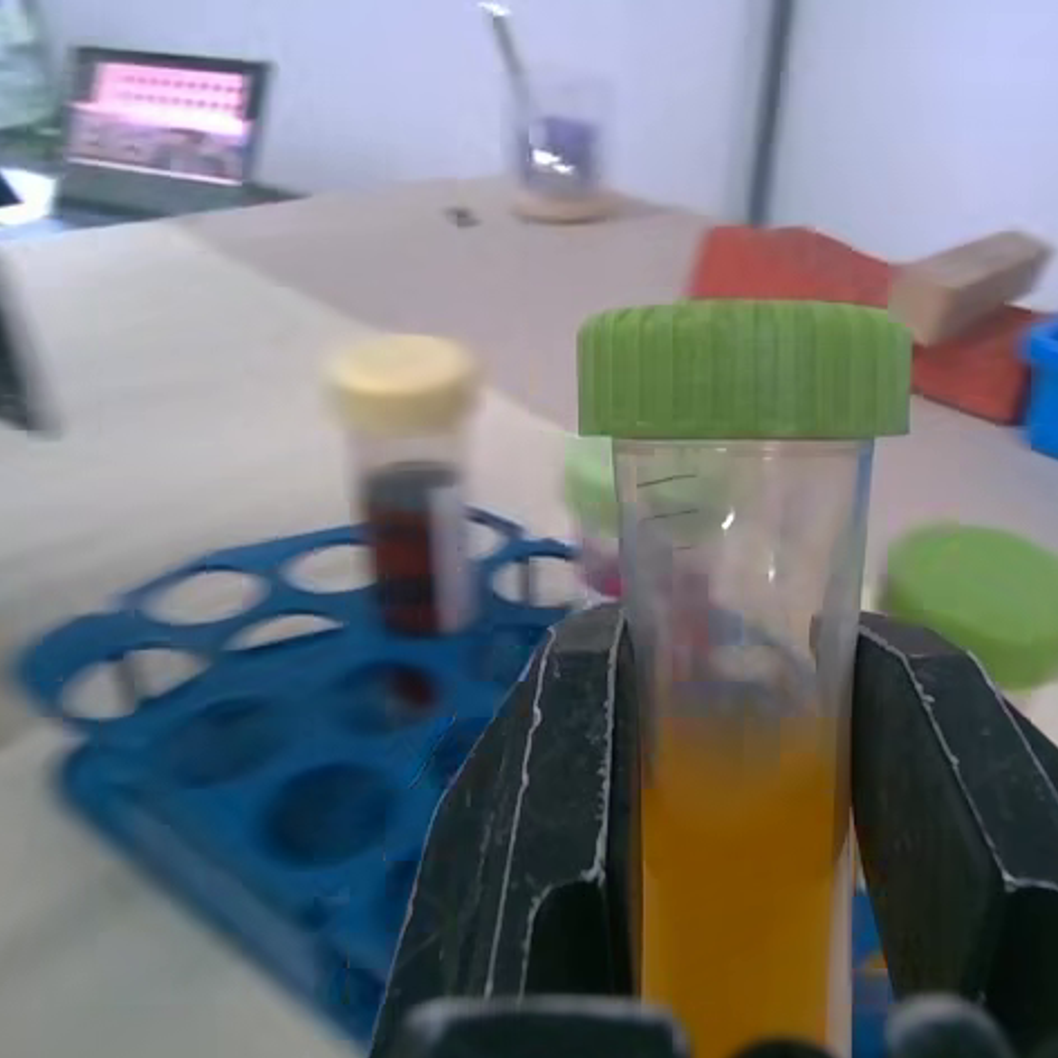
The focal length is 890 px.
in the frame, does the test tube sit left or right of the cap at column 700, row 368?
left

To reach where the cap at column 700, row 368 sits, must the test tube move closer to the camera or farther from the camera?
closer

